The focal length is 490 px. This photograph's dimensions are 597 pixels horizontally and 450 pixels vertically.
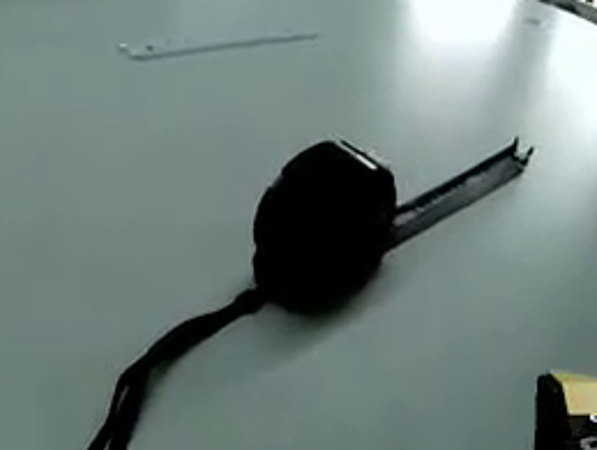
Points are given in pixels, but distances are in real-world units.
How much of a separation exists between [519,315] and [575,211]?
7.03 inches

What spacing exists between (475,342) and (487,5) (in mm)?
1271

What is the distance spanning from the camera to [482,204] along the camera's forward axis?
404 millimetres

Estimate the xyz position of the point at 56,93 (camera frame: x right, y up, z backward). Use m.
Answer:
(-0.242, 0.125, -0.432)

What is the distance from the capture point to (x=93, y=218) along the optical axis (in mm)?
309

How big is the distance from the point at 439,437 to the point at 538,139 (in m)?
0.428

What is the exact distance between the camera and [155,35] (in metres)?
0.594

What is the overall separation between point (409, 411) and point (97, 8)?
71.5 cm

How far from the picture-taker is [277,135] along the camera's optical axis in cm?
43.8

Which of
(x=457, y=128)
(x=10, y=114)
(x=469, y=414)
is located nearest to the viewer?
(x=469, y=414)

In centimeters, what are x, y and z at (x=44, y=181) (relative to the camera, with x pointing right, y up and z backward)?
(-18.7, 2.7, -32.6)

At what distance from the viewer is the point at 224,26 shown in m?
0.667

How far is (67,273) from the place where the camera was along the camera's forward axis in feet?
0.881

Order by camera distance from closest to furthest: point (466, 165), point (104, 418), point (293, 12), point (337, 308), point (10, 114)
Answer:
1. point (104, 418)
2. point (337, 308)
3. point (10, 114)
4. point (466, 165)
5. point (293, 12)

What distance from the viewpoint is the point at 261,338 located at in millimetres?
264

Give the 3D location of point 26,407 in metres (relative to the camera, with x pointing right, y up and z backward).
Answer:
(-0.127, -0.093, -0.199)

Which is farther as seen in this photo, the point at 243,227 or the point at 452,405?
the point at 243,227

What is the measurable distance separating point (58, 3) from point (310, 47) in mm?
419

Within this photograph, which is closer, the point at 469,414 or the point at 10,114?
the point at 469,414

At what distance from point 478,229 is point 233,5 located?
606 mm

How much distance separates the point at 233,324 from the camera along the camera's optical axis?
267 mm

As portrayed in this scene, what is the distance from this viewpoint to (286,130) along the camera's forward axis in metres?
0.447

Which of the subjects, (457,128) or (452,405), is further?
(457,128)
